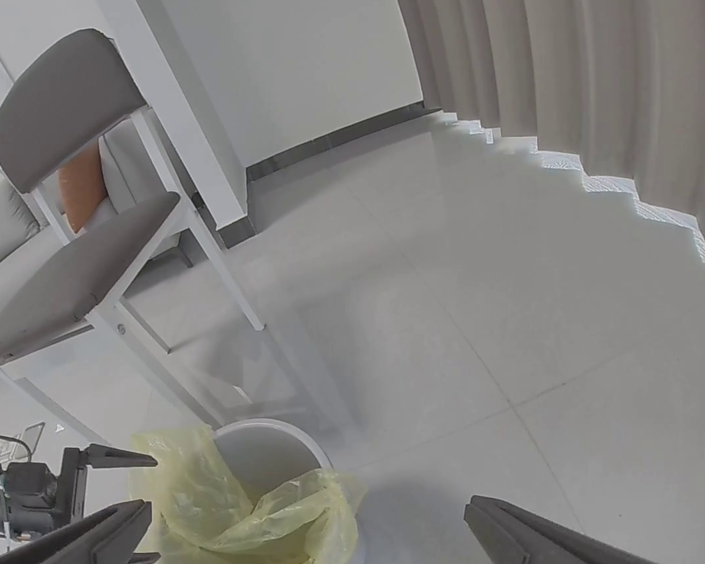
Q: dist pixel (573, 463) to pixel (259, 146)?
[1] 43 inches [2] 78 inches
A: [2] 78 inches
Q: Is distance camera to pixel (259, 146) smaller than 180 inches?
[1] Yes [2] No
A: [1] Yes
Q: Find the distance between pixel (21, 159) and the camera.
[1] 21 inches [2] 11 inches [3] 70 inches [4] 38 inches
A: [1] 21 inches
Q: Taking depth into account, what's the distance between pixel (261, 318) and pixel (21, 159)?
[1] 8 inches [2] 28 inches [3] 18 inches [4] 12 inches
A: [2] 28 inches
Q: Pixel (351, 37) vs pixel (573, 463): is the first one nearer the camera?
[1] Yes [2] No
A: [2] No
